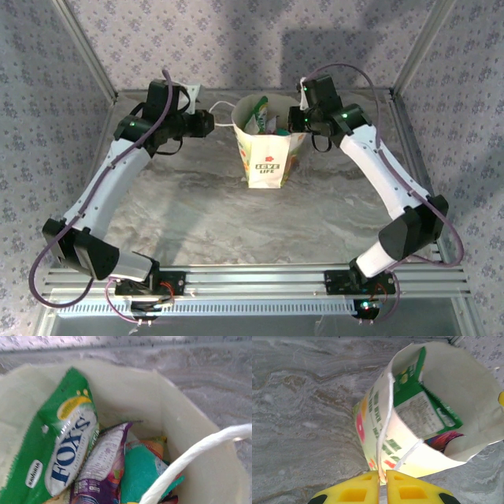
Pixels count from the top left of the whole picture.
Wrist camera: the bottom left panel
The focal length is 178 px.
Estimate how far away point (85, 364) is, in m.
0.15
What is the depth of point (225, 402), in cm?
36.1
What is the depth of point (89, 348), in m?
0.50
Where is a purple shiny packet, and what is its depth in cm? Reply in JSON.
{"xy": [100, 472], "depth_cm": 18.6}
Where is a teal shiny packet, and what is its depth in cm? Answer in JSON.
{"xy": [138, 472], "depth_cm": 21.3}
